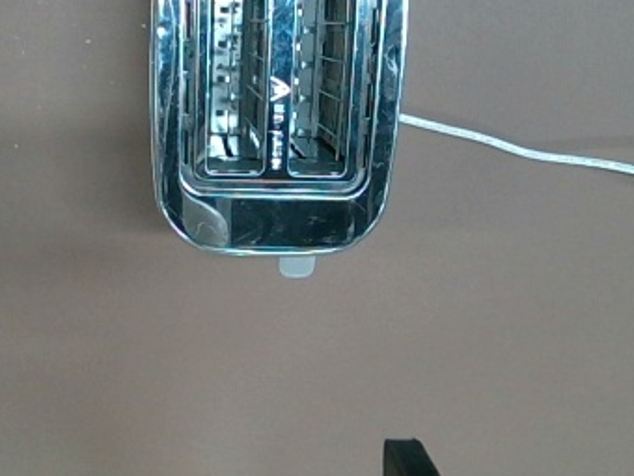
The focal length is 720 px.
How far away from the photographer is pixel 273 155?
1.483ft

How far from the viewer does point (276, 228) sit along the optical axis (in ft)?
1.52

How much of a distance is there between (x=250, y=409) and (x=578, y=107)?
1.338 ft

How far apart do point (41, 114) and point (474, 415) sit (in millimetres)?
498

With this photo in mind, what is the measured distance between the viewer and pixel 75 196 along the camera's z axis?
0.61m

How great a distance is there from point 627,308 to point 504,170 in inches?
7.44

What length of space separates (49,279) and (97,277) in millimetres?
44

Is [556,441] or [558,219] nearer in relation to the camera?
[558,219]

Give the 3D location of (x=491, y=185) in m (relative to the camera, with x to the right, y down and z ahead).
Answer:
(0.154, -0.048, 0.674)

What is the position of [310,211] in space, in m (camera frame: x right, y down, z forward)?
(-0.005, -0.017, 0.462)

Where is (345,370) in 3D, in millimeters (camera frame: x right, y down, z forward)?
(25, 125, 705)

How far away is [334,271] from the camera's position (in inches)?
26.53

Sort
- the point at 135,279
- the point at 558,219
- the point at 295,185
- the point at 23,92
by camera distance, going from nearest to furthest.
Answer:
the point at 295,185
the point at 23,92
the point at 135,279
the point at 558,219

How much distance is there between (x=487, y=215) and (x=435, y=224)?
0.05 m

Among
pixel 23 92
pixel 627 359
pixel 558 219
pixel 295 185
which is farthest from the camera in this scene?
pixel 627 359

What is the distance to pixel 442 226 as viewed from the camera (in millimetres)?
678

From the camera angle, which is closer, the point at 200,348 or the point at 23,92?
the point at 23,92

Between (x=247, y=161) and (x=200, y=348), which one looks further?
(x=200, y=348)

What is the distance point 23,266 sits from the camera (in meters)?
0.62

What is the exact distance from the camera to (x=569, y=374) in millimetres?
745

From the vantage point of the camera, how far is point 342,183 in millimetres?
464

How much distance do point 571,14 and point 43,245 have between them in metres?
0.50

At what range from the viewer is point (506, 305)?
2.335 ft
